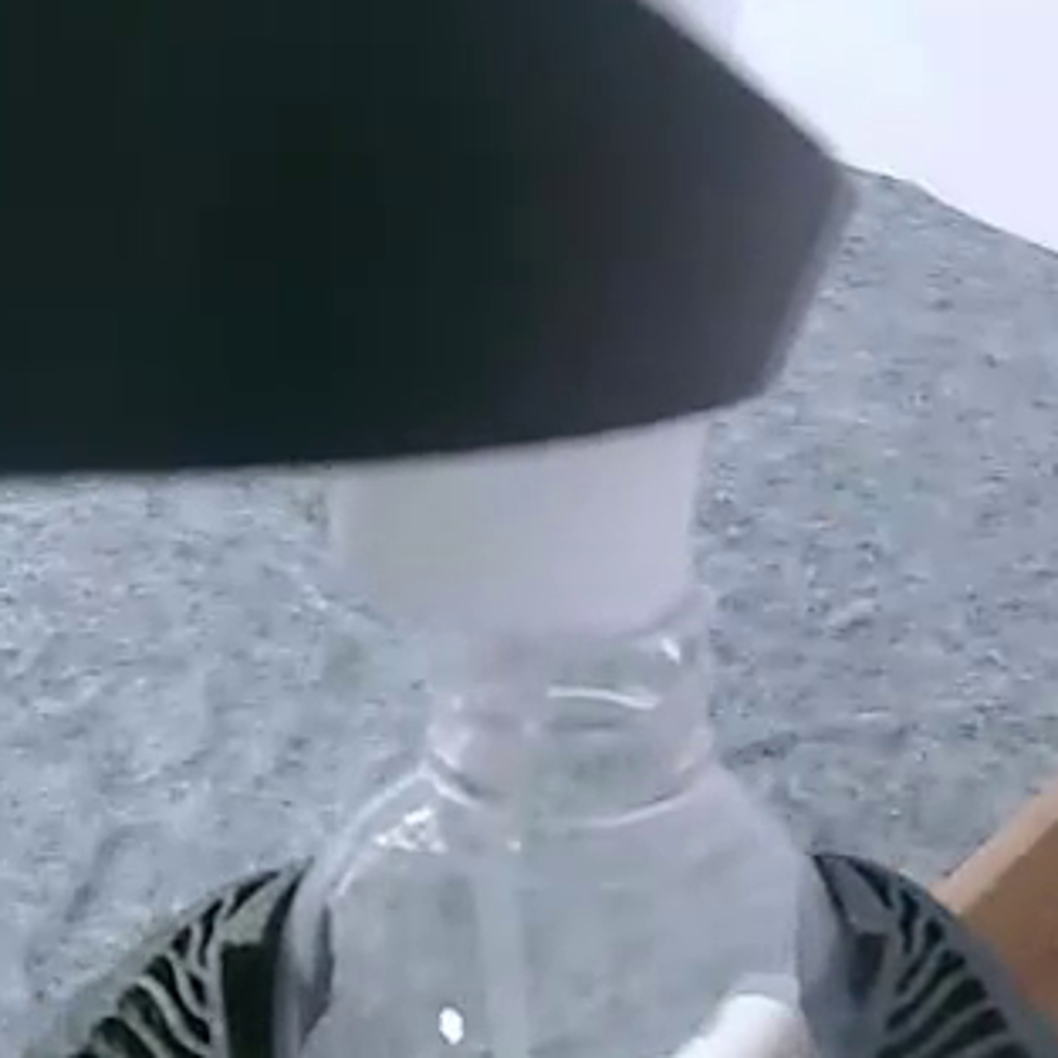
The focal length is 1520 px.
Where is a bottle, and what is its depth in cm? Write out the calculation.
Location: (508, 1005)
Opposite edges: (292, 909), (826, 909)
Apparent size = 826 - 292 = 534 px
Actual size: about 4.1 cm
Depth = focal length * actual size / apparent size = 1520 * 4.1 / 534 = 11.7 cm
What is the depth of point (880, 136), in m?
0.49
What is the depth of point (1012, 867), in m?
0.21
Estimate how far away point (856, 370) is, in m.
0.40
